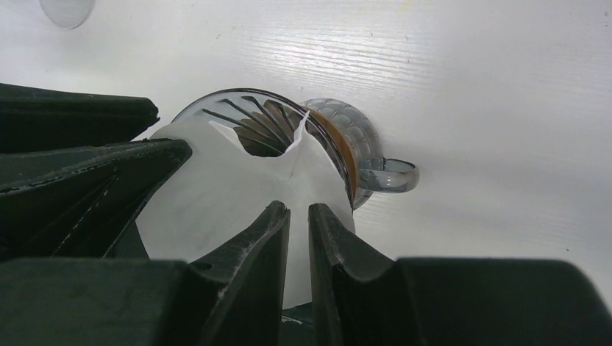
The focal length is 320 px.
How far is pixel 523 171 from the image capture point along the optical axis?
10.51 inches

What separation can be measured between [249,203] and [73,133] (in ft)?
0.293

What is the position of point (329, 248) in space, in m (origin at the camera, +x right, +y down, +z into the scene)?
(0.007, 0.022, 0.091)

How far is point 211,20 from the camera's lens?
319 millimetres

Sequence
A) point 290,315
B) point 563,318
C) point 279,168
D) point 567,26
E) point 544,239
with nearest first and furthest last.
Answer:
point 563,318, point 279,168, point 567,26, point 544,239, point 290,315

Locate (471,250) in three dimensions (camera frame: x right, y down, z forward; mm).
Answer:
(152, 71, 290)

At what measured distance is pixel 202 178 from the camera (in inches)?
6.26

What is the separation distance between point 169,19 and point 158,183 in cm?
25.6

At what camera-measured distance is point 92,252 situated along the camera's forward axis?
13.3cm

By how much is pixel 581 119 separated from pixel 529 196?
7.1cm

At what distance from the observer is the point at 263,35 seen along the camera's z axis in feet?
1.007

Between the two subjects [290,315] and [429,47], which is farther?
[290,315]

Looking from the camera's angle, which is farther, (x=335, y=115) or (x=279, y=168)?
(x=335, y=115)

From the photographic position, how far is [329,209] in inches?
5.36

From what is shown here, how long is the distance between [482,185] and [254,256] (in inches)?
10.20

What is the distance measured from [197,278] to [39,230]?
0.358 feet

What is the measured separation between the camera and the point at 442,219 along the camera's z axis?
0.292 meters

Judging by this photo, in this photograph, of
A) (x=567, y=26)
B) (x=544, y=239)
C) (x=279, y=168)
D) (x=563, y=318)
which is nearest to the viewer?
(x=563, y=318)

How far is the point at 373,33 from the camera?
0.280 metres

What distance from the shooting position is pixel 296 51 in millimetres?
301

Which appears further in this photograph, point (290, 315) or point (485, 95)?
point (290, 315)

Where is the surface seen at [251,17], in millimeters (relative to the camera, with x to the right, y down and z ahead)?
(-53, -152, 307)

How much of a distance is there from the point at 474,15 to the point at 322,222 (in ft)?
0.792
